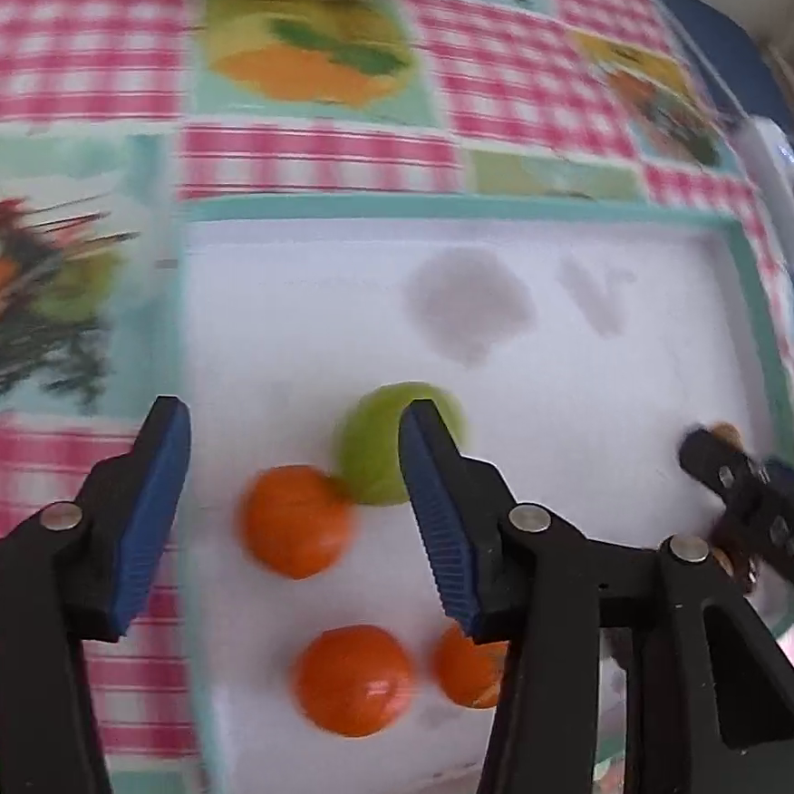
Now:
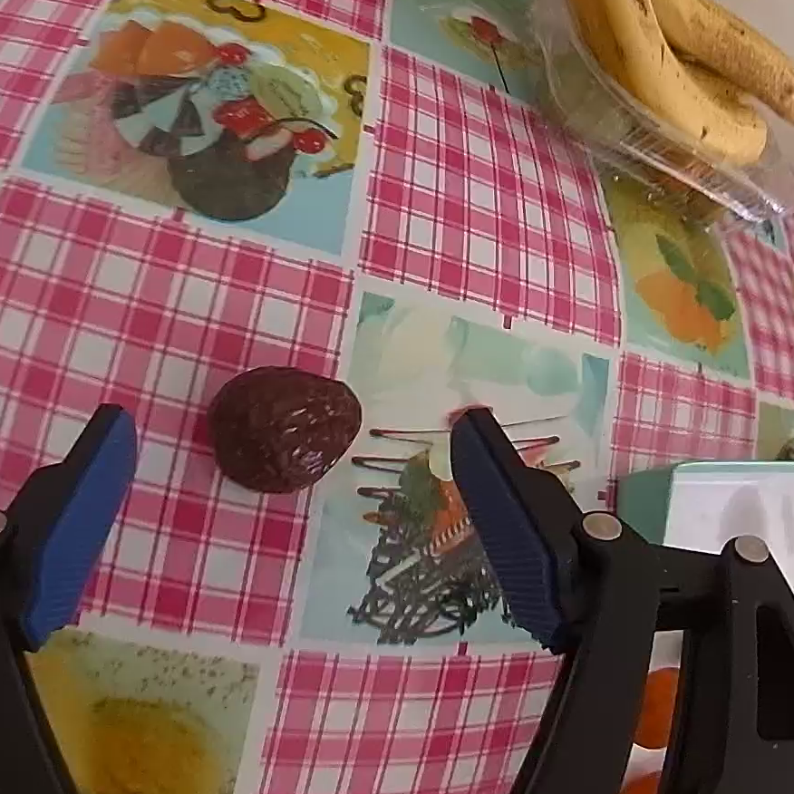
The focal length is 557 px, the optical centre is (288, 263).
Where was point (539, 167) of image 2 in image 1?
[113, 4]
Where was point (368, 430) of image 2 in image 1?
out of view
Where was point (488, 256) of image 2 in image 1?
[33, 84]
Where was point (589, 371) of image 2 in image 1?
[139, 148]
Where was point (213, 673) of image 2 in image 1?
out of view
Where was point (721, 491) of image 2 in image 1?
[394, 253]
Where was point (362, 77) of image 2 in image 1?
out of view
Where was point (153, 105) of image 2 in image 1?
out of view
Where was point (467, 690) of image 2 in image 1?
[20, 461]
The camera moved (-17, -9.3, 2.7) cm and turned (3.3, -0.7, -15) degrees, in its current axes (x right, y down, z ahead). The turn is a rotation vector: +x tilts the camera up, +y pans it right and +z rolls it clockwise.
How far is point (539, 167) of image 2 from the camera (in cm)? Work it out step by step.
In image 1: (113, 4)
Lens distortion: too large to triangulate
Depth ≈ 24.1 cm
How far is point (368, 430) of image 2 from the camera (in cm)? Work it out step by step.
In image 1: out of view, so can't triangulate
Depth ≈ 17.2 cm
